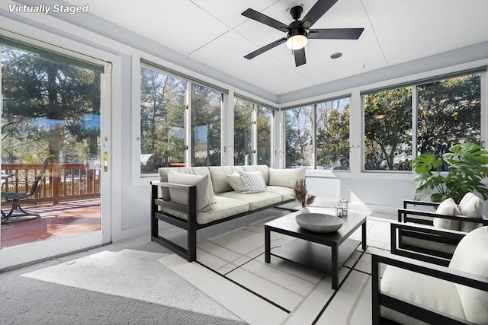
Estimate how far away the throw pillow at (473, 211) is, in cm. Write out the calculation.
Endpoints: (473, 193), (467, 232)
True size ≈ 28.6 cm
Size in the image = √((473 - 467)² + (232 - 193)²) = 39 px
Focal length ≈ 210 px
Depth = focal length × true size / size in the image = 210 × 28.6 / 39 = 154.0 cm
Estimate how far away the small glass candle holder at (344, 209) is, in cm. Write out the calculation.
Endpoints: (344, 199), (344, 216)
True size ≈ 18.3 cm
Size in the image = 216 - 199 = 17 px
Depth = focal length × true size / size in the image = 210 × 18.3 / 17 = 226.1 cm
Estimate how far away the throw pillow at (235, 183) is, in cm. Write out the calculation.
Endpoints: (230, 174), (240, 192)
True size ≈ 31.9 cm
Size in the image = √((240 - 230)² + (192 - 174)²) = 21 px
Depth = focal length × true size / size in the image = 210 × 31.9 / 21 = 319.0 cm
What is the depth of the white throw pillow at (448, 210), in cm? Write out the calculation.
Endpoints: (450, 197), (450, 230)
True size ≈ 24.2 cm
Size in the image = 230 - 197 = 33 px
Depth = focal length × true size / size in the image = 210 × 24.2 / 33 = 154.0 cm
